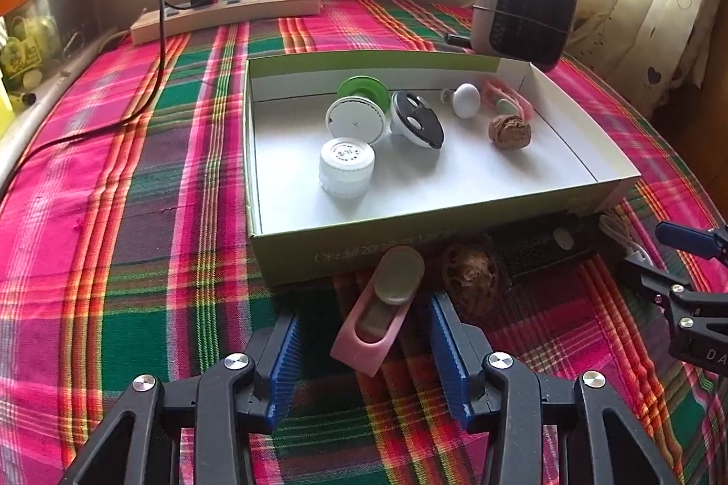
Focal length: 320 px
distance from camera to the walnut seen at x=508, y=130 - 0.19 m.
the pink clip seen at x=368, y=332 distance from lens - 0.10 m.
